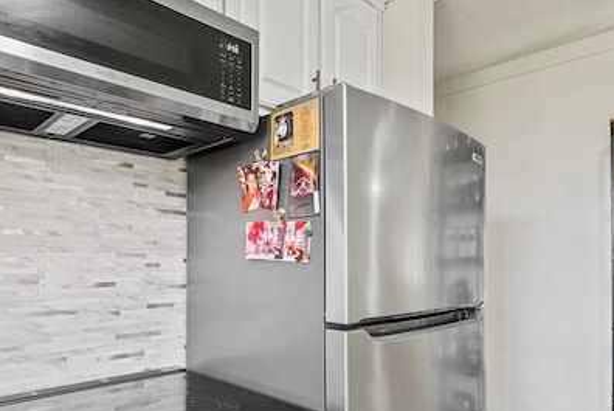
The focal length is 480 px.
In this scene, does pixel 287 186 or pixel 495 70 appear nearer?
pixel 287 186

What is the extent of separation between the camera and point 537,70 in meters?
2.81

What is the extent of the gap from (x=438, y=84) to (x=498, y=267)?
50.3 inches

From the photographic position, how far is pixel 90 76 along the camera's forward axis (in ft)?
3.03

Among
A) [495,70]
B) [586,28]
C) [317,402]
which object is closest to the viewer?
[317,402]

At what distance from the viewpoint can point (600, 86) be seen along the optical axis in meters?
2.56

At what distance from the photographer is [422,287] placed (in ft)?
4.10

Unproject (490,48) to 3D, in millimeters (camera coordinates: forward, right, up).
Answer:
(2756, 1021, 856)

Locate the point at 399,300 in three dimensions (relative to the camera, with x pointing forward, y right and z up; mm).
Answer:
(1172, 230, -238)

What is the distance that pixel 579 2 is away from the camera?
2.27m

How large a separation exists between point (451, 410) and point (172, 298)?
2.94 feet

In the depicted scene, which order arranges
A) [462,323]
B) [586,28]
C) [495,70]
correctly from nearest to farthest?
1. [462,323]
2. [586,28]
3. [495,70]

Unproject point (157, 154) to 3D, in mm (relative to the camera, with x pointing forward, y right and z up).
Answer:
(1473, -452, 149)

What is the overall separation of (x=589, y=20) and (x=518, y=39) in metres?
0.33

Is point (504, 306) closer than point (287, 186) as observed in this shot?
No

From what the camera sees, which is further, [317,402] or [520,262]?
[520,262]

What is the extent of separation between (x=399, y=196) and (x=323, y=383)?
49 centimetres

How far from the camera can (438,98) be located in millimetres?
3287

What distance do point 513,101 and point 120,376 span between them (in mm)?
2596

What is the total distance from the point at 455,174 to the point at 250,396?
33.4 inches

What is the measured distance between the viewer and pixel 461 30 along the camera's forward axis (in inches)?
100

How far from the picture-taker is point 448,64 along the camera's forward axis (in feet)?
9.77

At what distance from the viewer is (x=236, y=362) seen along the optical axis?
4.23 ft
